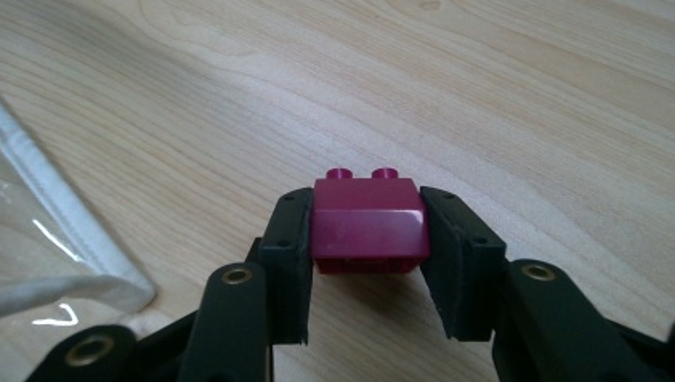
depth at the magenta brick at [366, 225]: 8 cm.
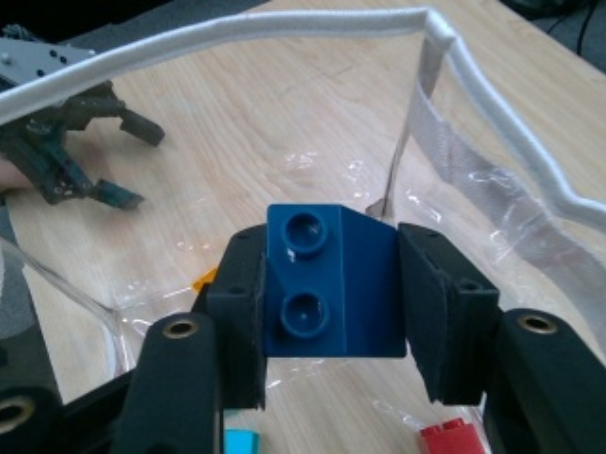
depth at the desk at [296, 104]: 43 cm.
